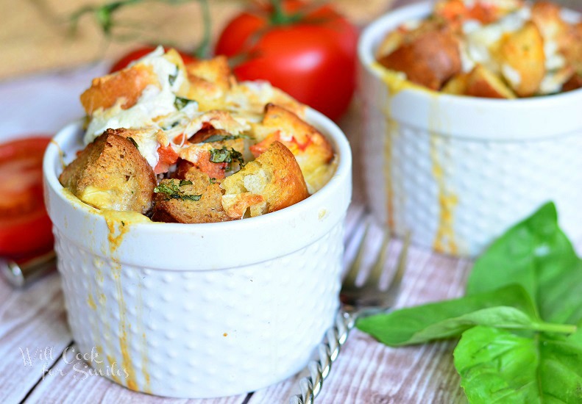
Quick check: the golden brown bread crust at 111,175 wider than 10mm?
Yes.
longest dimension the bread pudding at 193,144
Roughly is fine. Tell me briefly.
82mm.
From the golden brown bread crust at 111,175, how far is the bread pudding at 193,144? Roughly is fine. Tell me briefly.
Just about 29mm.
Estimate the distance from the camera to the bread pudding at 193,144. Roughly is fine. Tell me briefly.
Somewhere near 367mm.
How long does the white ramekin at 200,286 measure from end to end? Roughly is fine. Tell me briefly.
89mm, roughly.
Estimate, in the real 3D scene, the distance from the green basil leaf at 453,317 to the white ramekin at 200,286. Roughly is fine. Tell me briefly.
Straight line: 95mm.
